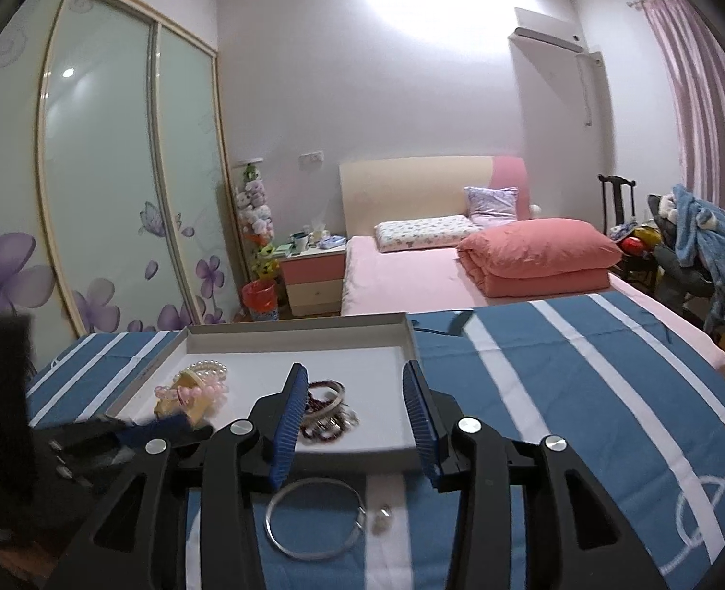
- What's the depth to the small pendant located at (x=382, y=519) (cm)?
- 15.9 cm
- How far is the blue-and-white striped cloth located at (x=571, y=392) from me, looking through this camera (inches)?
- 9.2 in
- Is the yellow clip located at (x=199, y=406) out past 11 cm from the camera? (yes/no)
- yes
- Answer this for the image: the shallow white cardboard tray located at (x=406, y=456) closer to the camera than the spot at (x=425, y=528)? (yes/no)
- no
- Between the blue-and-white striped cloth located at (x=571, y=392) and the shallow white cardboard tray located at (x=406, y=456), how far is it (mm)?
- 188 mm
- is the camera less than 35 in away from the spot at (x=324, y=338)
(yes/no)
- yes
